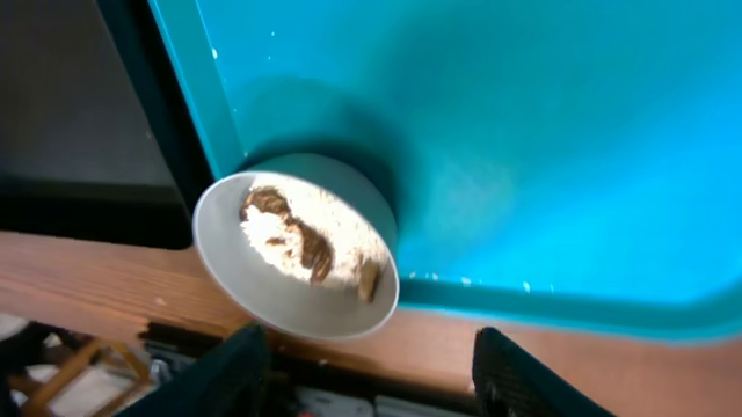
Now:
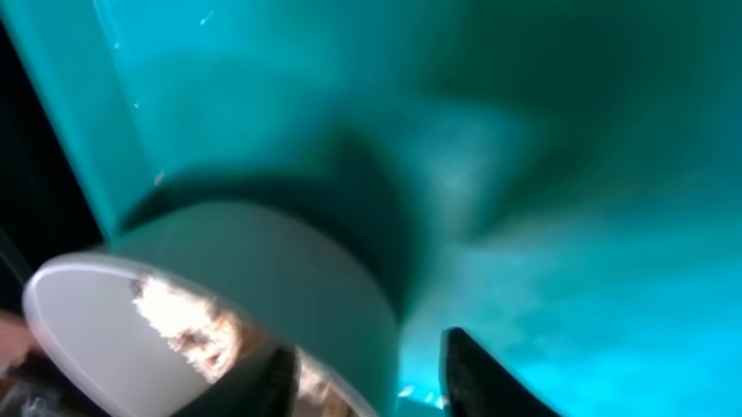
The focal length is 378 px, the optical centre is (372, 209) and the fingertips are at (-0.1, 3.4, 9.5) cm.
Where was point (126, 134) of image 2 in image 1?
[232, 128]
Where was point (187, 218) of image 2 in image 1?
[271, 162]
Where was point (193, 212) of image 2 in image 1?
[273, 163]
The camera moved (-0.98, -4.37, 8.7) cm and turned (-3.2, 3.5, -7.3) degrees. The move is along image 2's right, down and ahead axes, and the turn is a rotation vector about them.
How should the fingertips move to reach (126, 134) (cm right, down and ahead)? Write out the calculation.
In image 1: (232, 128)
Lens distortion: small
With the camera's turn undone = (232, 128) rotated by (3.2, -3.5, 7.3) degrees = (216, 84)
Shift in x = 216 − 126 = 90 px
Pixels from centre = 216 − 372 = -156 px
Depth = (focal length × move right − pixels from centre × move ahead) / shift = (378 × (-0.98) − (-156) × 8.7) / 90 = (-370.44 − (-1357.2)) / 90 = 986.76 / 90 = 11.0 cm
Right of the camera = (x − centre x) × depth / focal length = (126 − 372) × 11.0 / 378 = -7.2 cm
Down from the camera = (y − centre y) × depth / focal length = (134 − 209) × 11.0 / 378 = -2.2 cm
From the fingertips = (right, down, depth) − fingertips = (-7.2, -2.2, 11.0) − (-0.1, 3.4, 9.5) = (-7.1, -5.6, 1.5) cm
If I closed now, would that point be between the fingertips? no
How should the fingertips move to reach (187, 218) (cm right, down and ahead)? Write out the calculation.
In image 1: (271, 162)
Lens distortion: small
With the camera's turn undone = (271, 162) rotated by (3.2, -3.5, 7.3) degrees = (253, 125)
Shift in y = 125 − 218 = -93 px
Pixels from centre = 125 − 209 = -84 px
Depth = (focal length × move down − pixels from centre × move ahead) / shift = (378 × (-4.37) − (-84) × 8.7) / (-93) = (-1651.86 − (-730.8)) / (-93) = -921.06 / (-93) = 9.9 cm
Right of the camera = (x − centre x) × depth / focal length = (187 − 372) × 9.9 / 378 = -4.8 cm
Down from the camera = (y − centre y) × depth / focal length = (218 − 209) × 9.9 / 378 = 0.2 cm
From the fingertips = (right, down, depth) − fingertips = (-4.8, 0.2, 9.9) − (-0.1, 3.4, 9.5) = (-4.7, -3.2, 0.4) cm
If I closed now, would that point be between the fingertips? no
